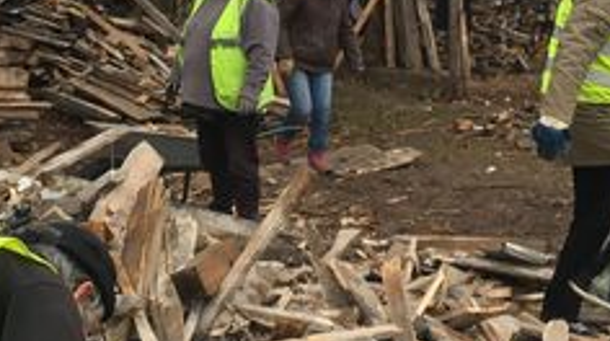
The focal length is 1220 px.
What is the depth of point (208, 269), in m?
4.711
